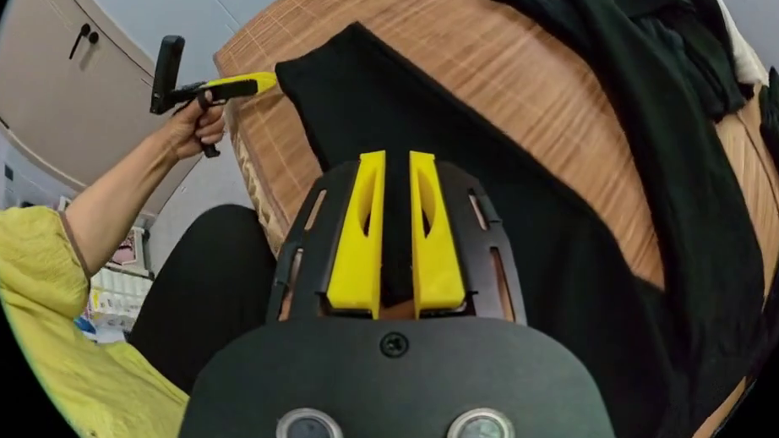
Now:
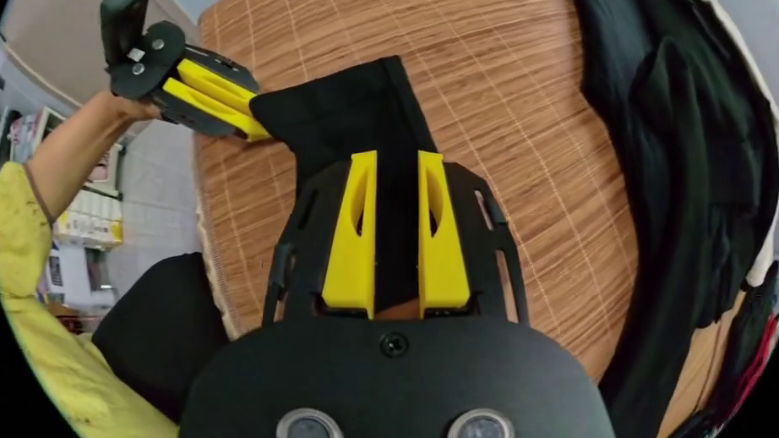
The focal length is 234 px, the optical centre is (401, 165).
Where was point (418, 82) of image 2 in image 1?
[379, 28]
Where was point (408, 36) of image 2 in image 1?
[365, 13]
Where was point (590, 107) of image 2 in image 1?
[496, 3]
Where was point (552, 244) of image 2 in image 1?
[503, 69]
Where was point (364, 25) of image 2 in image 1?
[337, 17]
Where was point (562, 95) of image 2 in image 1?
[473, 4]
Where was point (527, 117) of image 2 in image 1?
[452, 19]
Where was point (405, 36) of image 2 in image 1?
[363, 13]
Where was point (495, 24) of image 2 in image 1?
out of view
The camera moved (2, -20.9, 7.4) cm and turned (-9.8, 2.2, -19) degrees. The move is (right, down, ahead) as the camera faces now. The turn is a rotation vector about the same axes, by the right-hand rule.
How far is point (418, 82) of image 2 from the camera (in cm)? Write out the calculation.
In image 1: (379, 28)
Lens distortion: too large to triangulate
Depth ≈ 25.3 cm
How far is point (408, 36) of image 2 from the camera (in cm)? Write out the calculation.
In image 1: (365, 13)
Lens distortion: too large to triangulate
Depth ≈ 27.0 cm
